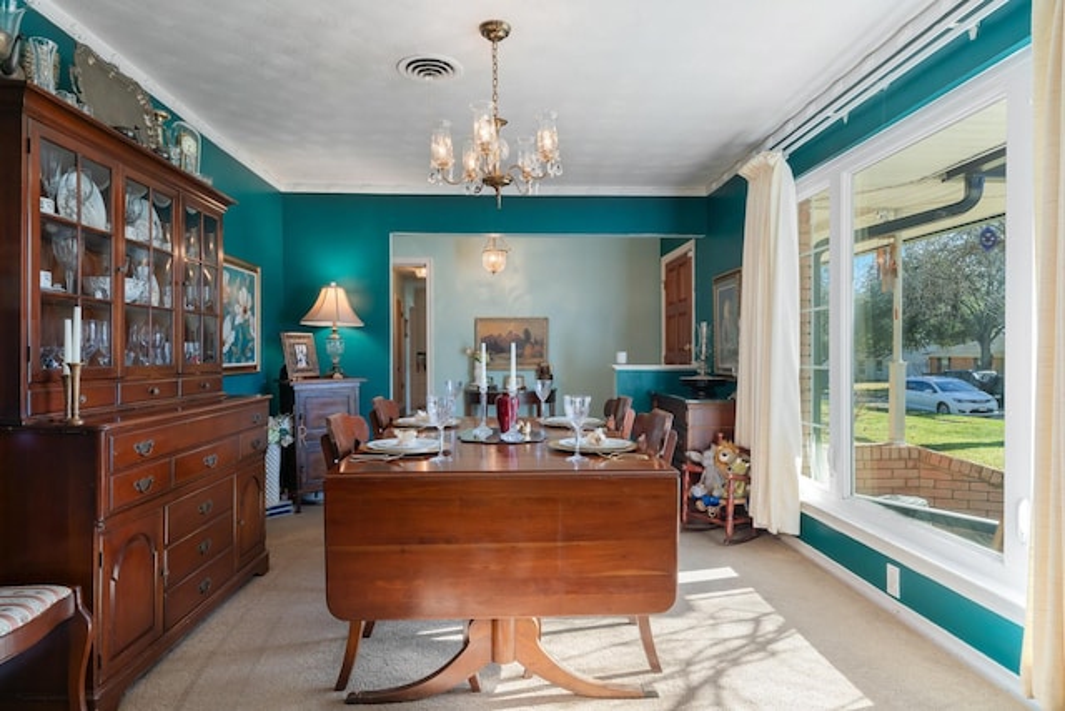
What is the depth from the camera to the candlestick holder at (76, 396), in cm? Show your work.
Edges: (75, 361), (75, 424)
True size across the line of sight ≈ 18.9 cm
Size in pixels = 424 − 361 = 63 px
Focal length ≈ 640 px
Depth = focal length × true size / size in pixels = 640 × 18.9 / 63 = 192.0 cm
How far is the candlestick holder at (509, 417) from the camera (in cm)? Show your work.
Edges: (505, 391), (514, 441)
True size across the line of sight ≈ 20.2 cm
Size in pixels = √((514 − 505)² + (441 − 391)²) = 51 px
Depth = focal length × true size / size in pixels = 640 × 20.2 / 51 = 253.5 cm
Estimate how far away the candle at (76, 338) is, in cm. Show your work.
Edges: (77, 305), (76, 363)
True size across the line of sight ≈ 17.5 cm
Size in pixels = √((77 − 76)² + (363 − 305)²) = 58 px
Depth = focal length × true size / size in pixels = 640 × 17.5 / 58 = 193.1 cm
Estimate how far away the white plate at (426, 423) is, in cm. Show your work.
Edges: (394, 421), (460, 424)
True size across the line of sight ≈ 31.7 cm
Size in pixels = √((460 − 394)² + (424 − 421)²) = 66 px
Depth = focal length × true size / size in pixels = 640 × 31.7 / 66 = 307.4 cm
